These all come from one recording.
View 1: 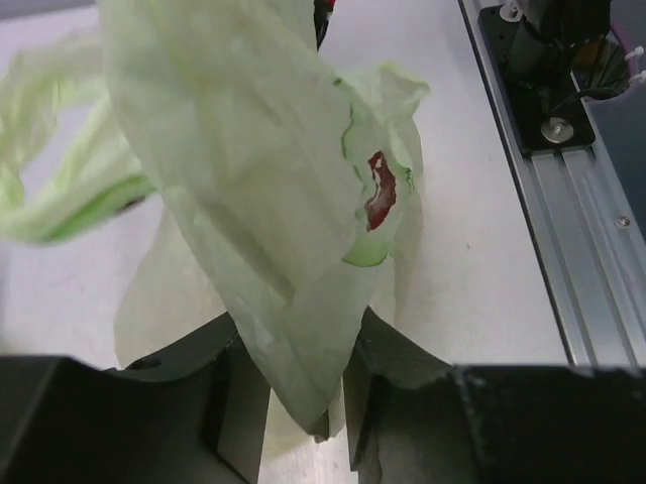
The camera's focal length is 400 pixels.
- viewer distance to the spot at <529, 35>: 36.2 centimeters
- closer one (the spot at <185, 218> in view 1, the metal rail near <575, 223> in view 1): the spot at <185, 218> in view 1
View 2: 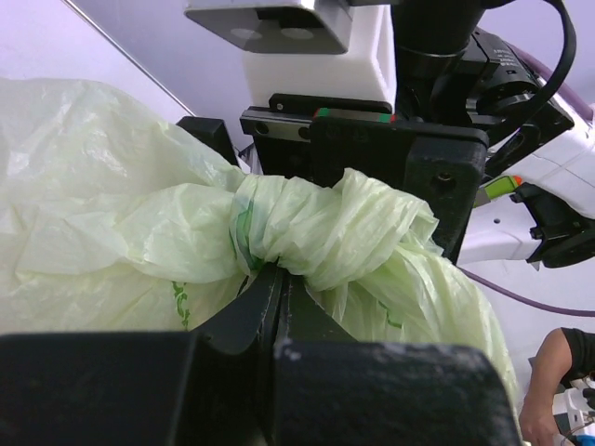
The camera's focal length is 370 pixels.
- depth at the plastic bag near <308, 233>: 11.2 centimeters
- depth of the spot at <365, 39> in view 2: 11.8 centimeters
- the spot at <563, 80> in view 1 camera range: 39.7 centimeters
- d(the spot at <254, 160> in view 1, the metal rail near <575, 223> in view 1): 37.3 centimeters
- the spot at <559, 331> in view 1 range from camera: 33.0 centimeters
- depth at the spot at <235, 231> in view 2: 12.1 centimeters
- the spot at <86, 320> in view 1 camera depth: 37.5 centimeters
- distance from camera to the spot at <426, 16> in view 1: 47.0 centimeters
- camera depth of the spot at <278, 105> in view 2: 14.6 centimeters
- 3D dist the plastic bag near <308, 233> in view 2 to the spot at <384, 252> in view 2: 2.3 centimeters
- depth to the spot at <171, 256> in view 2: 12.3 centimeters
